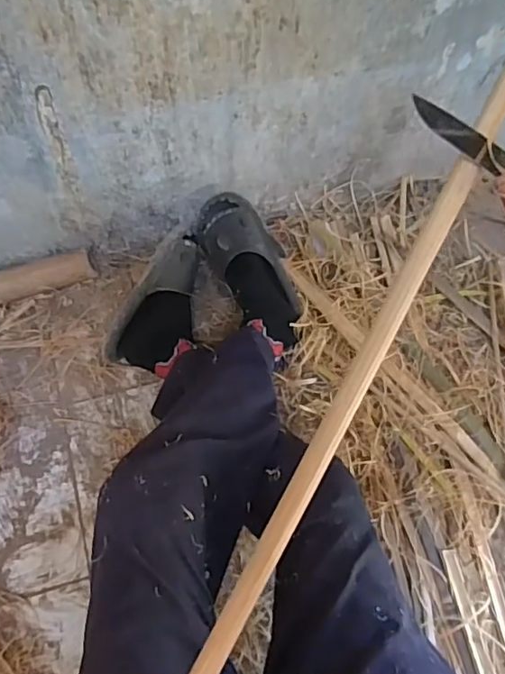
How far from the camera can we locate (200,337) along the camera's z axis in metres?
1.105

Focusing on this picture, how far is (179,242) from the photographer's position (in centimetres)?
103.1

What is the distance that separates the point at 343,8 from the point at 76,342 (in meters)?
0.738

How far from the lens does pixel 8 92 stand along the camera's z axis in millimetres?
811

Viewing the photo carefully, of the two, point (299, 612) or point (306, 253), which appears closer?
point (299, 612)

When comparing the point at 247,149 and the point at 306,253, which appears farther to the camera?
the point at 306,253

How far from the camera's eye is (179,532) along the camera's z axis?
589mm

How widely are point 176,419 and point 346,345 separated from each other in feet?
1.408

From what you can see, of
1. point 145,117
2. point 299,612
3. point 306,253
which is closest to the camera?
point 299,612

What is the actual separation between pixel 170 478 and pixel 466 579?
0.560m

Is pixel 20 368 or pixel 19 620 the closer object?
pixel 19 620

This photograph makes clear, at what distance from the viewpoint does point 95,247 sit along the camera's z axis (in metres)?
1.161

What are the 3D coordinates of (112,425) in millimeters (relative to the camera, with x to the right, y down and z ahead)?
(-255, 162, 1007)

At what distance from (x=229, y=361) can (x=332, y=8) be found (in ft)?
1.811

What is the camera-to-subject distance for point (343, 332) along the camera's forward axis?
1068 mm

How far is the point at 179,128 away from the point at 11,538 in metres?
0.746

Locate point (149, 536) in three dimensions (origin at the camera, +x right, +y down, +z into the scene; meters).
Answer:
(-0.108, 0.208, 0.570)

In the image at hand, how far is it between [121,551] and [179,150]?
70.1cm

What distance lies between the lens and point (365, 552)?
2.037 ft

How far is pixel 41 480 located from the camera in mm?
956

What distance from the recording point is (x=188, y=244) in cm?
104.2

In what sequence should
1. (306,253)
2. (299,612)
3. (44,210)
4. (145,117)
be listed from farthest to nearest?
(306,253)
(44,210)
(145,117)
(299,612)

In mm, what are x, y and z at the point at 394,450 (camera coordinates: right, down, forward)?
(246, 198, 945)
